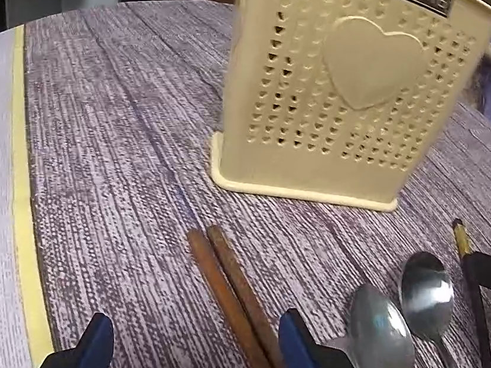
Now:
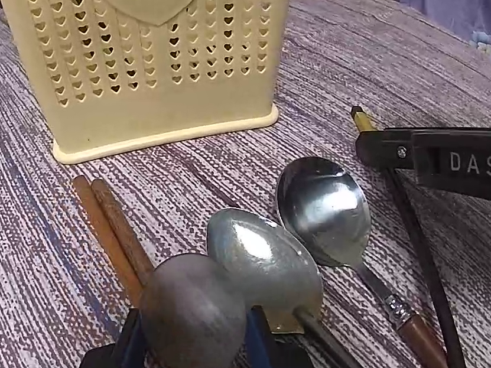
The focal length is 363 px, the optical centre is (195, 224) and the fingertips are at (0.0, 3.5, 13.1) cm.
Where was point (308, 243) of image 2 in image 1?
[412, 320]
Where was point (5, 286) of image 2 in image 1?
[161, 283]
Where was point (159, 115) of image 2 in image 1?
[315, 177]
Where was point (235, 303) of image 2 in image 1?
[367, 361]
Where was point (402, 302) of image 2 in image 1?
out of view
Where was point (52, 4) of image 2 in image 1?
[288, 56]
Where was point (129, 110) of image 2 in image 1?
[296, 164]
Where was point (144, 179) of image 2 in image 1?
[294, 227]
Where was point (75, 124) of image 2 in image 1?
[250, 159]
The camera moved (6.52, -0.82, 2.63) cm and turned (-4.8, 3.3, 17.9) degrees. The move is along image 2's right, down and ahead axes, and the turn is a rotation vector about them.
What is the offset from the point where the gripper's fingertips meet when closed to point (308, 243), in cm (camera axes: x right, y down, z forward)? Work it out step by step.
In image 1: (412, 320)
Lens distortion: too large to triangulate
Depth by eye ≈ 13.9 cm
Right of the camera ≈ 4.5 cm
Down from the camera ≈ 0.7 cm
From the fingertips = (right, down, depth) - fingertips = (4.5, 0.7, 13.9) - (0.0, 3.5, 13.1) = (4.5, -2.8, 0.8) cm
Between the fingers? no
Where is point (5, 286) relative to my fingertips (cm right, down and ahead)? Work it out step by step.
In image 1: (161, 283)
Lens distortion: too large to triangulate
Depth by eye ≈ 14.2 cm
Right of the camera ≈ -8.4 cm
Down from the camera ≈ 2.7 cm
From the fingertips = (right, down, depth) - fingertips = (-8.4, 2.7, 14.2) - (0.0, 3.5, 13.1) = (-8.4, -0.8, 1.1) cm
Between the fingers? no
